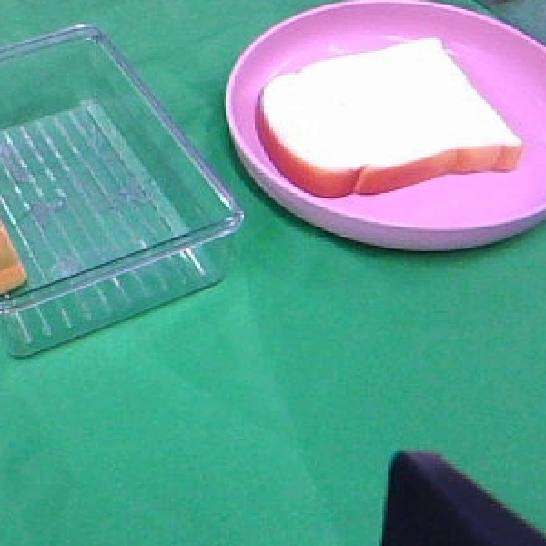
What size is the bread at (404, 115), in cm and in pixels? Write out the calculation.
True span ≈ 13.4 cm
Endpoints: (261, 140), (485, 101)
Span in the image = √((485 - 261)² + (140 - 101)²) = 227 px
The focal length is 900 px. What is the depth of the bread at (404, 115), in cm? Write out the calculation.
Distance from the camera = focal length × true span / span in the image = 900 × 13.4 / 227 = 53.1 cm
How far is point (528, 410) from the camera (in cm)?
42.0
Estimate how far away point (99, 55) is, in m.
0.538
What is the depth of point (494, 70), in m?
0.566
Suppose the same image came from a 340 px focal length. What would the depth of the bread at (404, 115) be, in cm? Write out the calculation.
Distance from the camera = focal length × true span / span in the image = 340 × 13.4 / 227 = 20.1 cm
